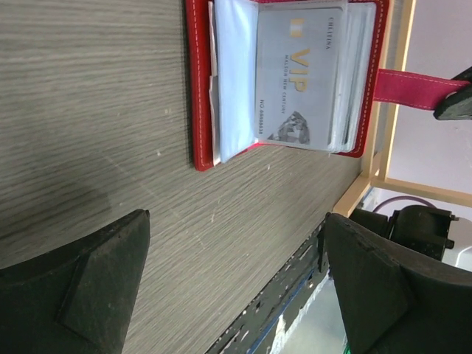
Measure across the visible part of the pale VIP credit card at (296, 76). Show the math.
Real span ~ 5.0 cm
Edges: (256, 75), (335, 78)
Span in the image = sqrt((335 - 256)**2 + (78 - 75)**2) = 79 px
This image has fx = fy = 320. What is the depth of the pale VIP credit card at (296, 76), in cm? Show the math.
Depth = focal length * real span / span in the image = 320 * 5.0 / 79 = 20.3 cm
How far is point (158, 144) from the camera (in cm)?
16.9
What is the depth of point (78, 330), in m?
0.084
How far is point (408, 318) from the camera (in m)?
0.075
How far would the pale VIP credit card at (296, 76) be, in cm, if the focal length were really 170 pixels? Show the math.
Depth = focal length * real span / span in the image = 170 * 5.0 / 79 = 10.8 cm
